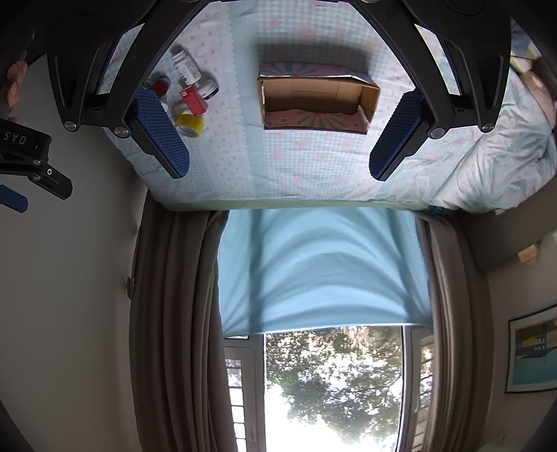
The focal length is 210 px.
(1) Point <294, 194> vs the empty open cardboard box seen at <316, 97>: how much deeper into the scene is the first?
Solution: I'd say 45.1 cm.
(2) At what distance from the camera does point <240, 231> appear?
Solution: Its depth is about 129.0 cm.
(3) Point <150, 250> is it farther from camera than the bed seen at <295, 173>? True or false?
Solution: true
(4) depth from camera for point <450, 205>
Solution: 91.2 cm or so.
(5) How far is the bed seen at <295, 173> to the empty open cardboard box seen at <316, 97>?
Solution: Roughly 36.6 cm.
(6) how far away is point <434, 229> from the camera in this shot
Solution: It's 101.4 cm away.
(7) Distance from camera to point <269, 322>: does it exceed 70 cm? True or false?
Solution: true
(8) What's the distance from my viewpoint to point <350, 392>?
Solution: Its depth is about 94.9 cm.
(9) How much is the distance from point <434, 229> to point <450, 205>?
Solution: Looks like 17.6 cm.
